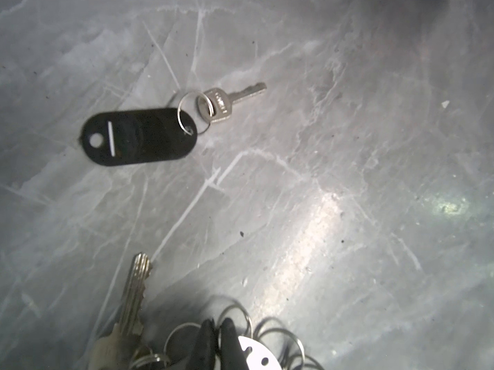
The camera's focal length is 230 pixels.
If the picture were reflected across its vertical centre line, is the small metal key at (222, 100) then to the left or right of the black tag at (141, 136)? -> Left
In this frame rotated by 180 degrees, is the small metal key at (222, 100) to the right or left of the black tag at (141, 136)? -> Left
